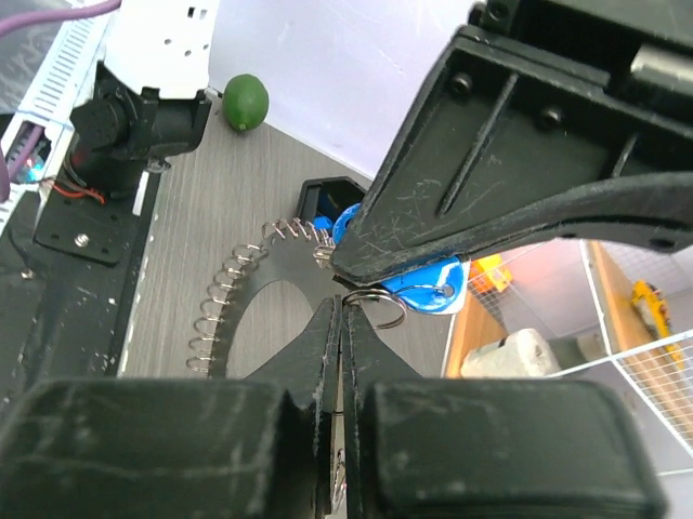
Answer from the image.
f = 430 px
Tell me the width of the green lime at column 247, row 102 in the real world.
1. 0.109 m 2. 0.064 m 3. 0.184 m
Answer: 2
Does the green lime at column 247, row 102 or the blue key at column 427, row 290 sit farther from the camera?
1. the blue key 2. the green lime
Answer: 2
